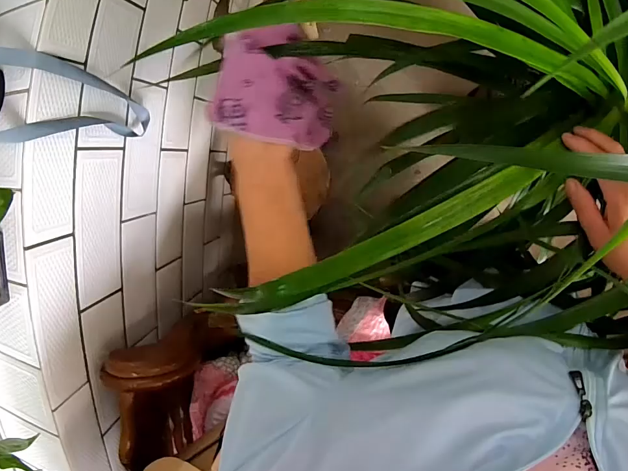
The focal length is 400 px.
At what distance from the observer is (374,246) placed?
0.293 m

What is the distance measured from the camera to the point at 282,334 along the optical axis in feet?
1.143

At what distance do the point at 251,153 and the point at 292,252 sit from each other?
9.7 cm

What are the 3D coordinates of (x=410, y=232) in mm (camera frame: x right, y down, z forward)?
(71, -2, 290)

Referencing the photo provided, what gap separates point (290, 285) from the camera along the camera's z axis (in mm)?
336

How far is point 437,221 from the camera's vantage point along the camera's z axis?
11.36 inches

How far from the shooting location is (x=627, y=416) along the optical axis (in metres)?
0.185

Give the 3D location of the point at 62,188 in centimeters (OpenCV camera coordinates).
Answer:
(-40.1, -8.2, 54.3)

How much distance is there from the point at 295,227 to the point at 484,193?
16.8 cm

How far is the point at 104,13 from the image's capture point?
54.1 cm

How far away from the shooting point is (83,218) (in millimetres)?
608

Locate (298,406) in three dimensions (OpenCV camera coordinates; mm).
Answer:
(-12, 118, 259)

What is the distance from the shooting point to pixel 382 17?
219 millimetres

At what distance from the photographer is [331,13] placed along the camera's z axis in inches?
8.57

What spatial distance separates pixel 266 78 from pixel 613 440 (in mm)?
381
